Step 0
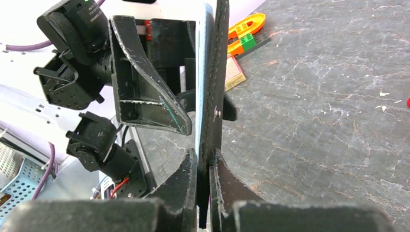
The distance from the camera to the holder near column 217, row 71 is 110 millimeters.
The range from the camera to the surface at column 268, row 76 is 503 millimeters.
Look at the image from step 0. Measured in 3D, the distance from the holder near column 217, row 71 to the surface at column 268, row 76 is 415 millimeters.
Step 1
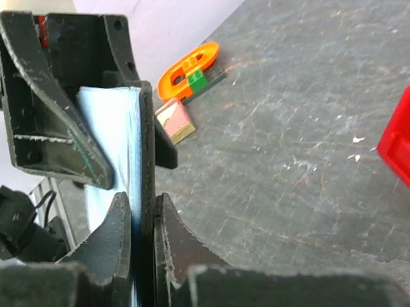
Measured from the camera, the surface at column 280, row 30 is 658 millimeters away.
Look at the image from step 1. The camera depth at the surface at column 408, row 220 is 322 millimeters.
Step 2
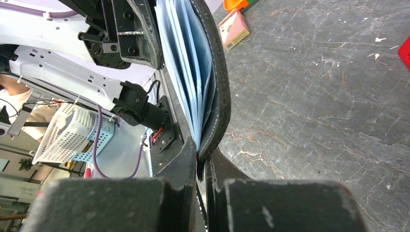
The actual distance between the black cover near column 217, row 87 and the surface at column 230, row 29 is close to 462 millimeters.
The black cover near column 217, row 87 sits 92 millimeters from the camera.
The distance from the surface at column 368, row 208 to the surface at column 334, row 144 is 74 millimeters.
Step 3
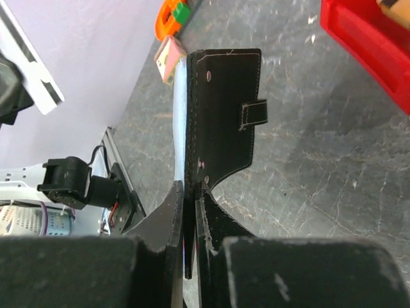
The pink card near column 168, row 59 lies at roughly 538 millimeters from the camera.
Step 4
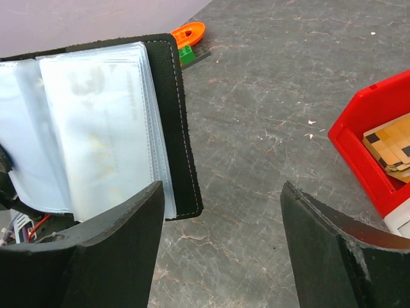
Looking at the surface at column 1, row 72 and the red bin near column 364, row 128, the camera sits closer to the surface at column 1, row 72.
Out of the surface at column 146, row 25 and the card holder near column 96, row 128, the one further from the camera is the surface at column 146, row 25.
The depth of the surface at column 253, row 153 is 403 millimeters.
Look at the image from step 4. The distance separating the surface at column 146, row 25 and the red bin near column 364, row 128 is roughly 645 millimeters.
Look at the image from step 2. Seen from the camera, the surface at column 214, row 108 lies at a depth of 99 millimeters.
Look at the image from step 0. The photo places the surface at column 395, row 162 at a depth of 274 millimeters.
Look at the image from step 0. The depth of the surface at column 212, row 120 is 112 millimeters.
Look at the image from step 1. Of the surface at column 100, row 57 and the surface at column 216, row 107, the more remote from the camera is the surface at column 216, row 107.
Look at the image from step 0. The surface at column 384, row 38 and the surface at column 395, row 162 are 229 millimeters apart.
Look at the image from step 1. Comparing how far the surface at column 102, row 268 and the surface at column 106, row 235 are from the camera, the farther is the surface at column 106, row 235.
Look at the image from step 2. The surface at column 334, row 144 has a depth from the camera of 251 millimeters.
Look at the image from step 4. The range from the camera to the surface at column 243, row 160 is 405 millimeters.
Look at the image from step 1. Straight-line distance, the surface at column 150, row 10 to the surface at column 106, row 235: 806 millimeters.
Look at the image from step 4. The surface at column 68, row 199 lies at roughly 179 millimeters from the camera.
